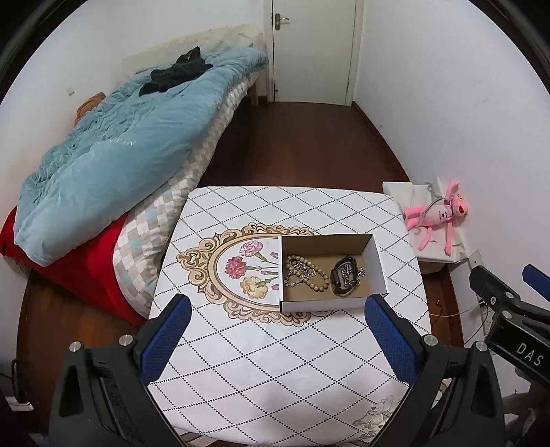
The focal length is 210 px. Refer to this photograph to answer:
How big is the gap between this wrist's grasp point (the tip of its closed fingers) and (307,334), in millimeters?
254

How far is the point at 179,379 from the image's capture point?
279 millimetres

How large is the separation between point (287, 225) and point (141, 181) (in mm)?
379

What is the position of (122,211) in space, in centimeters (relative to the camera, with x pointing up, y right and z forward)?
(5.3, -37.6, 41.2)

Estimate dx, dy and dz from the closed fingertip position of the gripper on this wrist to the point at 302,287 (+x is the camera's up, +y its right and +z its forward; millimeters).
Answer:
(-66, 49, 255)

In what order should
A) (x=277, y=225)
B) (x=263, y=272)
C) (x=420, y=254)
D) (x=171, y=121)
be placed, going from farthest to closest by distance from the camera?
(x=420, y=254), (x=171, y=121), (x=277, y=225), (x=263, y=272)

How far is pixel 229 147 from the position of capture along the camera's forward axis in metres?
1.442

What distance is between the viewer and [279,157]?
135.8 cm

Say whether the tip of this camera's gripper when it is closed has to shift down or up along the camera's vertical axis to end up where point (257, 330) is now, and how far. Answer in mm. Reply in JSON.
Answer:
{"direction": "down", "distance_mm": 135}

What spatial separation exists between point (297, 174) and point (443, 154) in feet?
2.850

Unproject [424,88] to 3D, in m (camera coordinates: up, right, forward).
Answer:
(0.817, 0.835, 0.751)

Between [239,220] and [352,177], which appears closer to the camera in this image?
[239,220]

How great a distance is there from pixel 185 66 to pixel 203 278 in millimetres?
1474

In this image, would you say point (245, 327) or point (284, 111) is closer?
point (245, 327)

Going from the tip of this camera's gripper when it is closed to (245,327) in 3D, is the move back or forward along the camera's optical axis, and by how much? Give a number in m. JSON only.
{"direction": "forward", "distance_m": 0.214}

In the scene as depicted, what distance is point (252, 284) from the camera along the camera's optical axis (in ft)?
1.284

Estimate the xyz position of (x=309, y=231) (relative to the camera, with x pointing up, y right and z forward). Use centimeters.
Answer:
(0.5, 7.2, 46.1)

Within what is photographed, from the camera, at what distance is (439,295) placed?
0.769 m

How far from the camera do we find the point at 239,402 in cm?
26.3

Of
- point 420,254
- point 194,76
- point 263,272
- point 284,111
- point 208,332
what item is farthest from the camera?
point 284,111

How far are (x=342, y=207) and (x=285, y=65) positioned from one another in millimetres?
1999

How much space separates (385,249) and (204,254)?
1.311 feet

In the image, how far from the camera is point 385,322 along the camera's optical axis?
0.083m

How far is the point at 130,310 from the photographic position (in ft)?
1.482

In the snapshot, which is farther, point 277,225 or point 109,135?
point 109,135

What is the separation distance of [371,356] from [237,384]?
0.778 feet

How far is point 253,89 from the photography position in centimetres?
178.3
